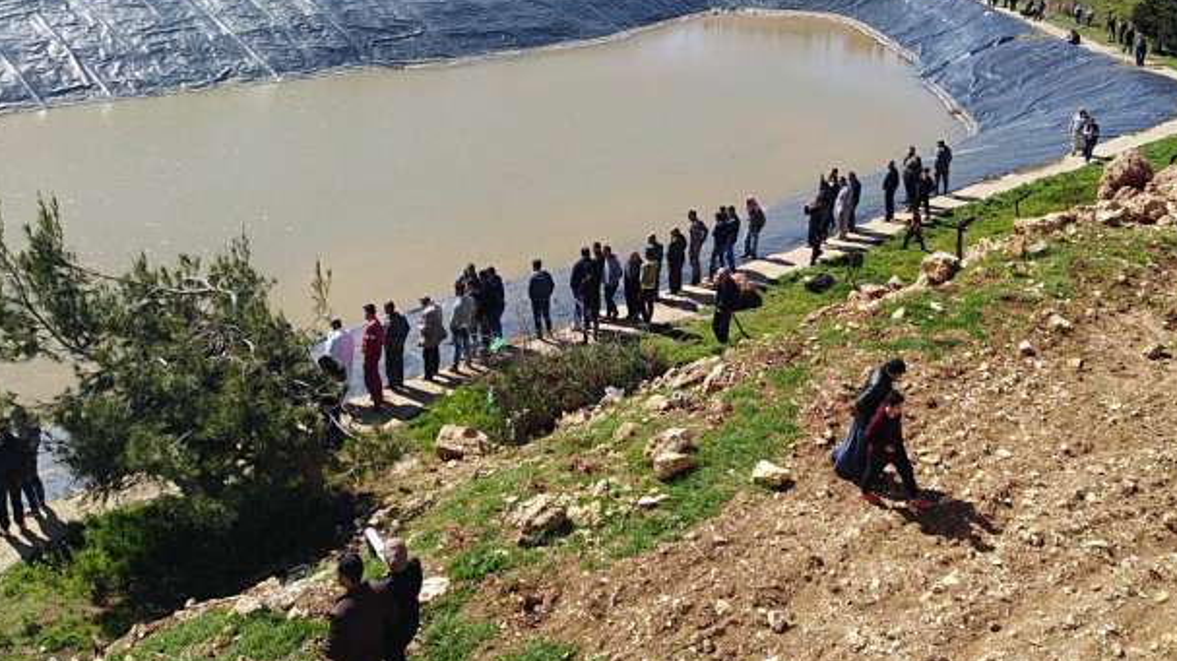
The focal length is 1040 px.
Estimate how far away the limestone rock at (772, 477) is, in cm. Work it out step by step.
Endpoints: (752, 469), (793, 484)
Real size ~ 38.2 cm
Size in the image = sqrt((793 - 752)**2 + (484 - 469)**2) = 44 px
Distance from the camera = focal length * real size / size in the image = 1040 * 38.2 / 44 = 902.9 cm
